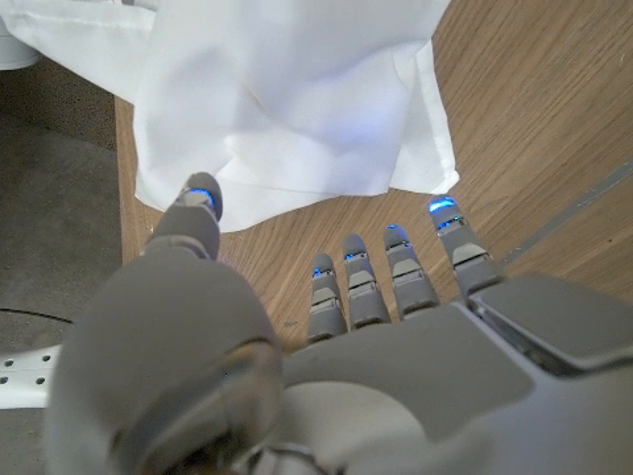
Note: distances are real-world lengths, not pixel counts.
Question: What distance separates point (x=177, y=189) from point (x=305, y=119)?
Answer: It comes to 4.5 inches.

Question: Can you tell if point (x=305, y=119) is closer to the camera than point (x=95, y=201)?
Answer: Yes

Question: Which sits closer to the camera, point (x=274, y=259) or point (x=54, y=127), in this frame?
Answer: Closer: point (x=274, y=259)

Question: So how far away from us is point (x=360, y=91) in this picture?
Answer: The depth is 8.3 inches.

